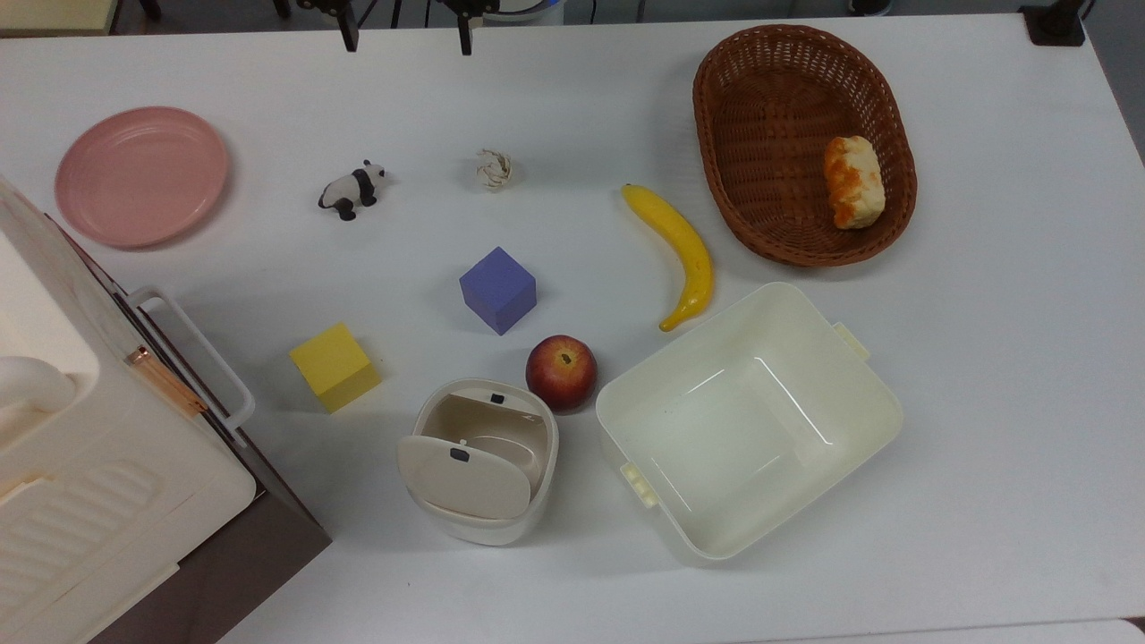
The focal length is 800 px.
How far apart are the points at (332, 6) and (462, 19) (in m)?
0.10
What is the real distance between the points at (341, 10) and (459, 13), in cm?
8.9
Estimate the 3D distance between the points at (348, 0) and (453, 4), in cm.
7.7
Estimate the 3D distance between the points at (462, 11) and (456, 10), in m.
0.004
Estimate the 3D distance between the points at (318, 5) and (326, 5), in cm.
0.5
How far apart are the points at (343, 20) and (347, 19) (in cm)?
0.4
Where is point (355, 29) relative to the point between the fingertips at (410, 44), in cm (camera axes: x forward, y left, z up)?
-0.8, 4.2, 0.9
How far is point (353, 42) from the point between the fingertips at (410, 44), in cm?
4.4
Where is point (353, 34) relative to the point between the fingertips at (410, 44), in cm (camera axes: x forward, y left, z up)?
-1.2, 4.3, 0.4
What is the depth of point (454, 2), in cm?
59.4
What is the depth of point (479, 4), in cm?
59.5
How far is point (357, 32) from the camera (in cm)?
64.4
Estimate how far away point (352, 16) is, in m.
0.63
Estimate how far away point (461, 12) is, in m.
0.60
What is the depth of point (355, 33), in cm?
64.0
